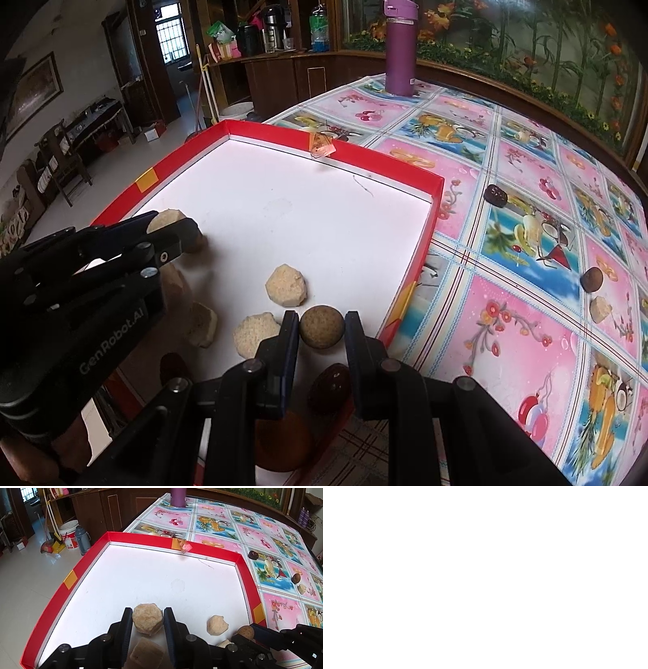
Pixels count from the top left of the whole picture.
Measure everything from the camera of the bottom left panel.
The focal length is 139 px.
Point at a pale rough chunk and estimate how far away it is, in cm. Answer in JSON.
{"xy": [147, 618], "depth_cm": 10.9}
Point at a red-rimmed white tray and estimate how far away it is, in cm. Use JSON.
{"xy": [94, 566], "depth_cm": 22.0}
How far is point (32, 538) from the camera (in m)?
2.240
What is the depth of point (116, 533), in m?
0.248
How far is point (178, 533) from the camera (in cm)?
31.8
